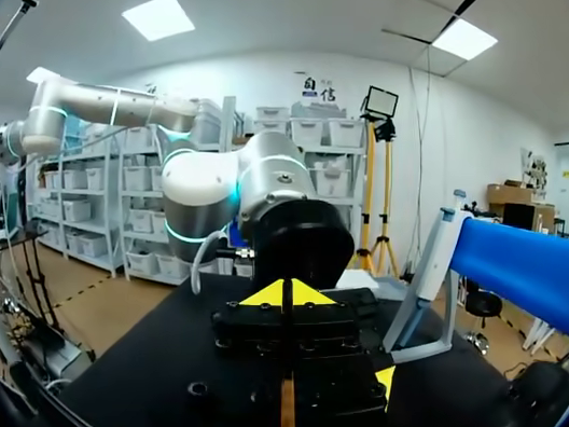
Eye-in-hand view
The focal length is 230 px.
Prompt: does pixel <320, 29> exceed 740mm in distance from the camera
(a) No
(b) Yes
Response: b

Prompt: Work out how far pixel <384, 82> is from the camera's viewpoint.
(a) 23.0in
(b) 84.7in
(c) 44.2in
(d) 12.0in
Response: b

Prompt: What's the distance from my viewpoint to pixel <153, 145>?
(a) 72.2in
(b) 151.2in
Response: a

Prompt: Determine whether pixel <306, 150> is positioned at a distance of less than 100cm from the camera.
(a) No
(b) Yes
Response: a

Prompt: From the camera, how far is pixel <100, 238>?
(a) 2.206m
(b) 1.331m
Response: a

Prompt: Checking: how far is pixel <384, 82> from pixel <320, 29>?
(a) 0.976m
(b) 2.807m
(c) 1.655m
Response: a

